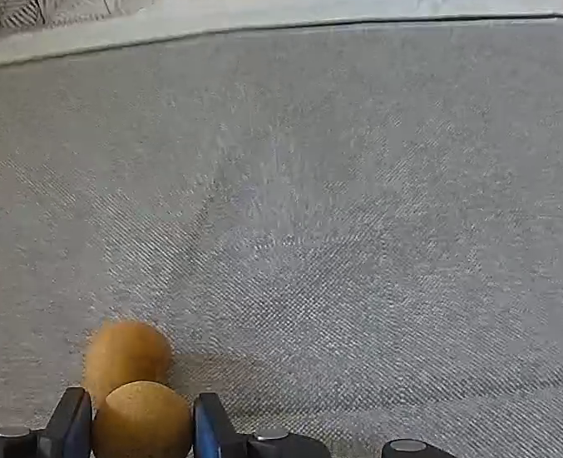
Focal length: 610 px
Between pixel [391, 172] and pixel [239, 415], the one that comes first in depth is pixel [239, 415].
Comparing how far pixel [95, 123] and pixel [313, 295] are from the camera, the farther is pixel [95, 123].
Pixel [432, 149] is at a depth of 25 centimeters.
